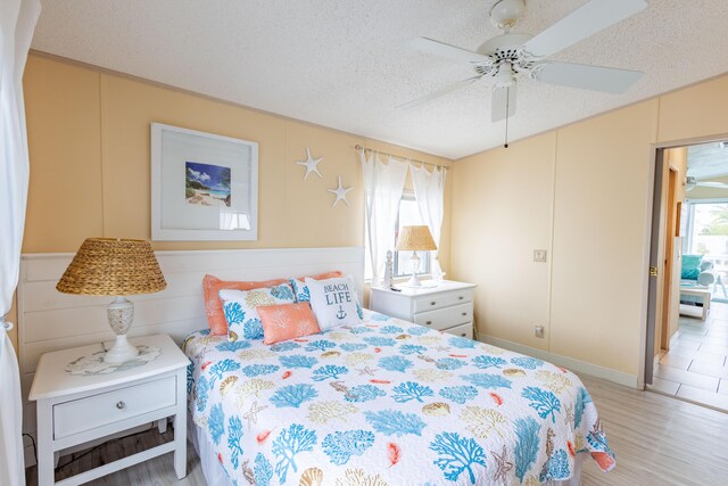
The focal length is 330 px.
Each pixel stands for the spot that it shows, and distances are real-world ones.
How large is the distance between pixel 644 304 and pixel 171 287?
3757 mm

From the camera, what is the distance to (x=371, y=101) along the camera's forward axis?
2635 mm

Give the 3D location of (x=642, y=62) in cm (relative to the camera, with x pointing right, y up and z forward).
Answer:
(183, 119, 220)

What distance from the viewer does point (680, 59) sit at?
2.20m

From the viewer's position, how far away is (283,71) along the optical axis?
2168 mm

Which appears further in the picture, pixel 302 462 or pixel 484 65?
pixel 484 65

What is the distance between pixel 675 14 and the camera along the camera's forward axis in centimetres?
176

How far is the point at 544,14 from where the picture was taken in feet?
5.70

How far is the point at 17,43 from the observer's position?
1.23 metres

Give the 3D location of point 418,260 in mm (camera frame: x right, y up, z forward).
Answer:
(587, -186, 3621)

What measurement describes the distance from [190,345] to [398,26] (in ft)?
7.34

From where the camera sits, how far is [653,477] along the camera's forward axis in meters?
1.86

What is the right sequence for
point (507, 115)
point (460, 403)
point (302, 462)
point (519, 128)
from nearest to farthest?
point (302, 462) → point (460, 403) → point (507, 115) → point (519, 128)

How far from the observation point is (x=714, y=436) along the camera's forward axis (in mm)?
2223

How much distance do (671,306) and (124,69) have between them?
5.71 m

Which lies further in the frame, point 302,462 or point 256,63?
point 256,63

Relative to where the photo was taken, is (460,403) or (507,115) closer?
(460,403)

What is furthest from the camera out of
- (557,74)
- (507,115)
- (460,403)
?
(507,115)

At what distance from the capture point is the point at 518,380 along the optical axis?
1.57 meters

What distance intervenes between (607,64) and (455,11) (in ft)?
4.06

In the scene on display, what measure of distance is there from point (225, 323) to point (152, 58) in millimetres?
1669

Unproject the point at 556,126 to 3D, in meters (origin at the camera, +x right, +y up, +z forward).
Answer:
(1.91, 1.15, 3.29)

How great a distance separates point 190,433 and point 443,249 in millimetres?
3221
